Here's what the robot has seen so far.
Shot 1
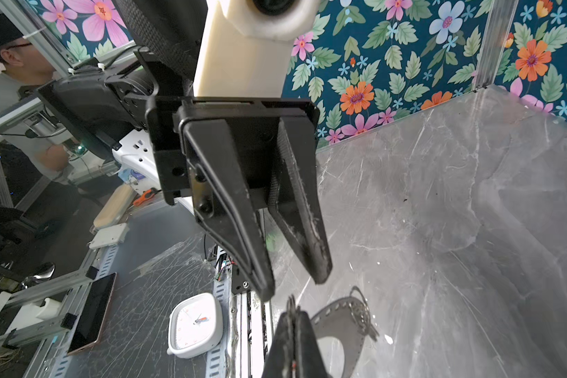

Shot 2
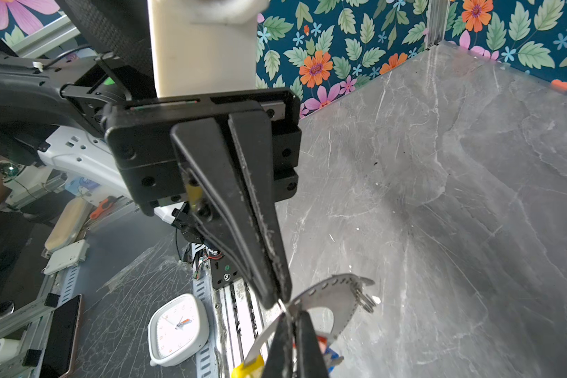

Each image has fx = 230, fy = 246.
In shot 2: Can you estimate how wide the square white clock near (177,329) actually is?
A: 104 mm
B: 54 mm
A: 104 mm
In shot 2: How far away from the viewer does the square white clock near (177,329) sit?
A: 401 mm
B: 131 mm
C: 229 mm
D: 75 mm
A: 401 mm
